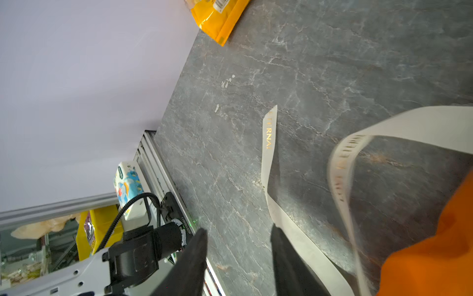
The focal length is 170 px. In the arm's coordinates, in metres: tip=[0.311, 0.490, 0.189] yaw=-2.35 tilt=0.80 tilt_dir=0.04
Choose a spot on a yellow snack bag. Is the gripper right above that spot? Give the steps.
Yellow snack bag: pixel (215, 14)
Spot straight below the gripper: (311, 185)
Gap right in the image: about -0.138 m
Gap up in the image: about 0.265 m
Image right, in the arm's axes = (cos(yaw), sin(yaw)) = (cos(-2.35), sin(-2.35)) = (-0.703, -0.711)
Image up, in the arm's axes = (-sin(yaw), cos(yaw)) = (0.711, -0.703)
Move = gap right * image right + gap up * image up = -0.138 * (-0.703, -0.711) + 0.265 * (0.711, -0.703) = (0.285, -0.088) m
Goal = tip + move = (0.311, 0.490) + (0.285, -0.088) = (0.596, 0.402) m
Length of the move = sqrt(0.285^2 + (-0.088)^2) = 0.298 m
Lined up (within 0.02 m)? 0.298 >= 0.02, so no
